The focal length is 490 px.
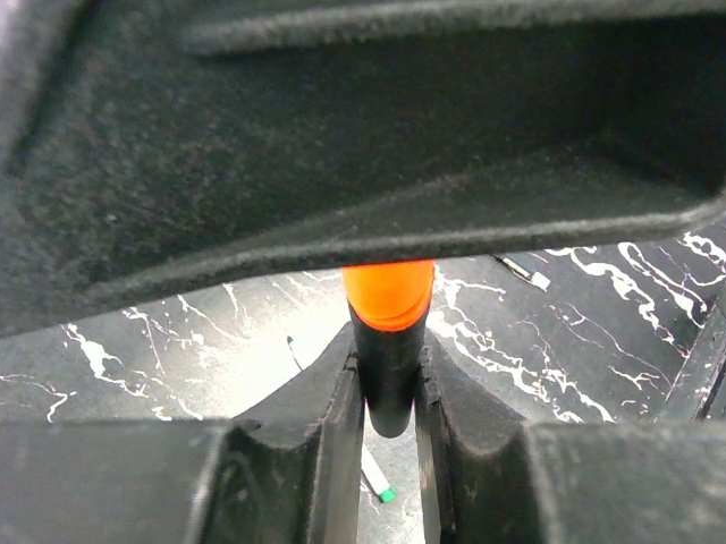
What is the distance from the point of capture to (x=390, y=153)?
1.99 inches

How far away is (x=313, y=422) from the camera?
7.7cm

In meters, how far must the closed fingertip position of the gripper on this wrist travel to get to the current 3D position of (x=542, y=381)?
0.273

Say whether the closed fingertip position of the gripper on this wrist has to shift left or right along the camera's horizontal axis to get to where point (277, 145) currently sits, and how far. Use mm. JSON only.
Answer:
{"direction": "left", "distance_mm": 16}

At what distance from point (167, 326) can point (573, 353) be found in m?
0.318

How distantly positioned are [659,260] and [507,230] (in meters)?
0.480

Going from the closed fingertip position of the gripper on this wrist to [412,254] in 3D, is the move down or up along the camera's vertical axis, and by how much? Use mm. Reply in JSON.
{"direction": "up", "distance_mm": 21}

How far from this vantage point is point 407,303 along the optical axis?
0.086m

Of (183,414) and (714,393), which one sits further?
(714,393)

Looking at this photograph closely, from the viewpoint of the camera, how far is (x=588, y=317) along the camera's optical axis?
40.9 cm

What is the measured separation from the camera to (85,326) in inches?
14.19

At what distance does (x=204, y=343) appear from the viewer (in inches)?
14.31

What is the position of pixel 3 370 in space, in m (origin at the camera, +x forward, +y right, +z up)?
(0.341, -0.239, -0.066)

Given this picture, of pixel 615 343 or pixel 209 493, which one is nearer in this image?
pixel 209 493

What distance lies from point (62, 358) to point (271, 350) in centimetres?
14.0

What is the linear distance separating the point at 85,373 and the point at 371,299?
0.329 metres

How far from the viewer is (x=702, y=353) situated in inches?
16.00

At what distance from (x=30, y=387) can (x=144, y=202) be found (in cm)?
36.4

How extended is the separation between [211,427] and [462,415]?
0.176ft

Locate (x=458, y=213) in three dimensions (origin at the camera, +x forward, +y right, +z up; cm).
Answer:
(5.2, 1.0, 0.6)

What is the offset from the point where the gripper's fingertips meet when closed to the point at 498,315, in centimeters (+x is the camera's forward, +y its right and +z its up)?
(25.2, 10.5, -1.7)

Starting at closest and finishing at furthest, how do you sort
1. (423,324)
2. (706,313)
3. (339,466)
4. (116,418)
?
(339,466) → (423,324) → (116,418) → (706,313)

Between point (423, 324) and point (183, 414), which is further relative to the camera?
point (183, 414)

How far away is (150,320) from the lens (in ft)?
1.206

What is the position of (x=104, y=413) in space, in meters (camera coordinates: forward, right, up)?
(0.334, -0.170, -0.094)

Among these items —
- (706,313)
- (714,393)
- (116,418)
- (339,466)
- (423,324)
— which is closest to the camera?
(339,466)

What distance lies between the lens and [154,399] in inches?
13.46
